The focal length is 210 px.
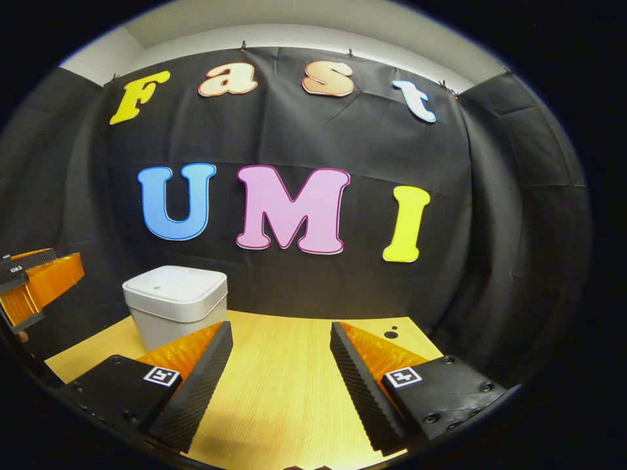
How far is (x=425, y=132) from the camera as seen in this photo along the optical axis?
64.8cm

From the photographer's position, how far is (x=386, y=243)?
693 millimetres

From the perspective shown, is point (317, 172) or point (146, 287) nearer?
point (146, 287)

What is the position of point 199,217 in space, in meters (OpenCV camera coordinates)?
(-0.378, -0.069, 0.620)

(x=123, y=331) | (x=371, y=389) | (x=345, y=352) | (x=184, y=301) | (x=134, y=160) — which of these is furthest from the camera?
(x=134, y=160)

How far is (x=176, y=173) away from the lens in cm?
57.9

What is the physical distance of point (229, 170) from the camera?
0.601 meters

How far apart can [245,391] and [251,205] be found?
1.995 ft

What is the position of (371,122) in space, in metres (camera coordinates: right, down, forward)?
(0.228, -0.451, 0.625)

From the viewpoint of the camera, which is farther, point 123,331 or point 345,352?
point 123,331

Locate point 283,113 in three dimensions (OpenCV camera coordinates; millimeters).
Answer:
(-79, -467, 592)

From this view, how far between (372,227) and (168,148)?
0.784 meters

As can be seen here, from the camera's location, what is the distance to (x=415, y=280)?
2.444 feet

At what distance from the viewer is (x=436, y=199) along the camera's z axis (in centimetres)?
68.1

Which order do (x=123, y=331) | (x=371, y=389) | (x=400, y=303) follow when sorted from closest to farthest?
1. (x=371, y=389)
2. (x=123, y=331)
3. (x=400, y=303)

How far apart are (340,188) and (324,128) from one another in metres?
0.238

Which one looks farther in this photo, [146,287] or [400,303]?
[400,303]

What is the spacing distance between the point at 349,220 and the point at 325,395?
0.577m

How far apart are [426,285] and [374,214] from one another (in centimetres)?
42.4

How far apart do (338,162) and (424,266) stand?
545 millimetres

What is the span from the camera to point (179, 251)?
0.645 metres

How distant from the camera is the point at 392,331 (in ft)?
2.251

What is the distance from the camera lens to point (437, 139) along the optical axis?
65.6 centimetres
